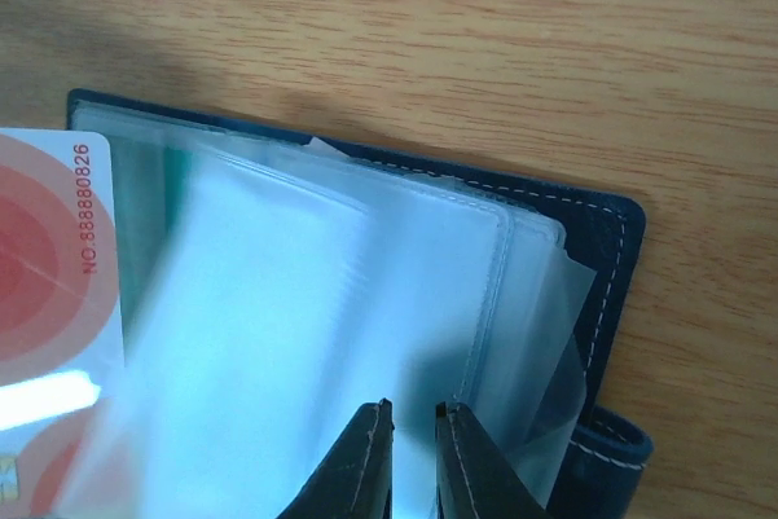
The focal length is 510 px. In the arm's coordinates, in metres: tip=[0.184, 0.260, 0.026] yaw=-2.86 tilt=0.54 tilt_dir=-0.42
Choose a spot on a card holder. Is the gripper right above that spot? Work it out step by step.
Card holder: pixel (602, 221)
Spot straight below the gripper: (422, 421)
Gap right in the image ≈ 0.031 m
Gap up in the image ≈ 0.039 m
Image right, in the arm's axes = (cos(yaw), sin(yaw)) = (cos(-2.86), sin(-2.86)) = (-0.961, -0.278)
Image up, in the arm's axes = (-sin(yaw), cos(yaw)) = (0.278, -0.961)
Move = gap right · image right + gap up · image up = 0.031 · (-0.961, -0.278) + 0.039 · (0.278, -0.961) = (-0.019, -0.046) m
Goal = tip + move = (0.184, 0.260) + (-0.019, -0.046) = (0.165, 0.214) m
Length of the move = √((-0.019)² + (-0.046)²) = 0.050 m
Lined up (within 0.02 m)? 0.050 ≥ 0.02, so no
